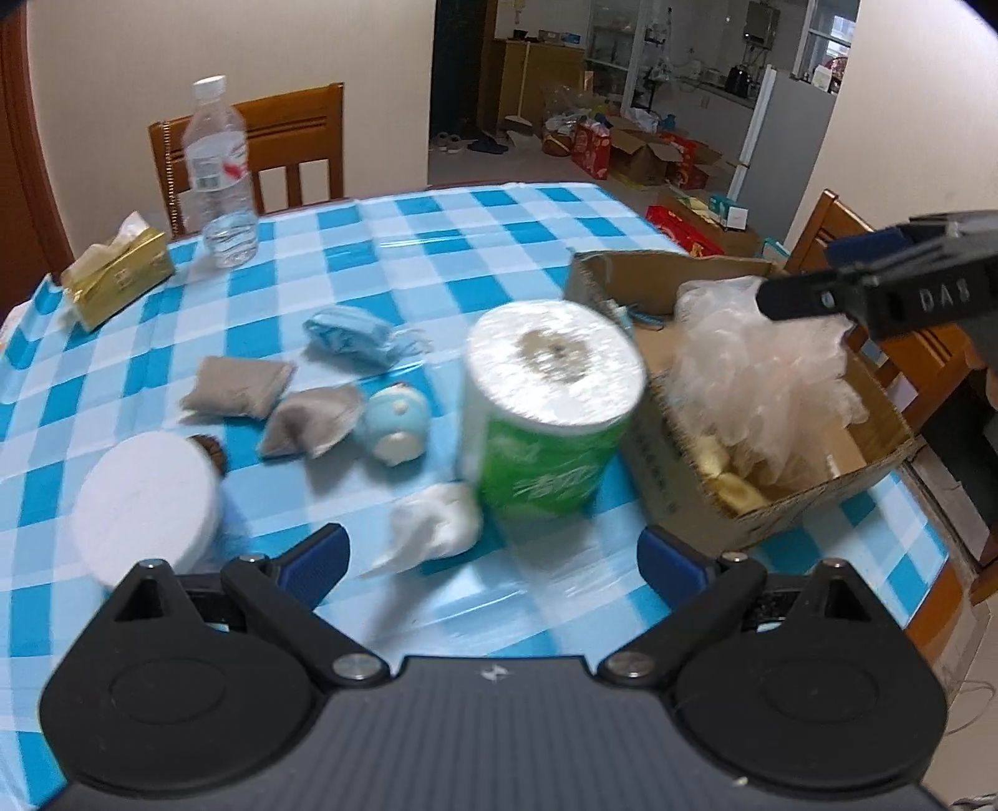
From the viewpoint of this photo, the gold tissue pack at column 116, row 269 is 35.7 centimetres away.
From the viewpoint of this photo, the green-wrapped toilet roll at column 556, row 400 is 21.9 centimetres away.
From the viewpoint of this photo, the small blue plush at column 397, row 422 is 27.3 centimetres away.
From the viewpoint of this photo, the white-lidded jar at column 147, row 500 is 18.7 centimetres away.
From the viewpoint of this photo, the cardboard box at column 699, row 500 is 23.1 centimetres away.
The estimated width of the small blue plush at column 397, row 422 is 4.2 centimetres.
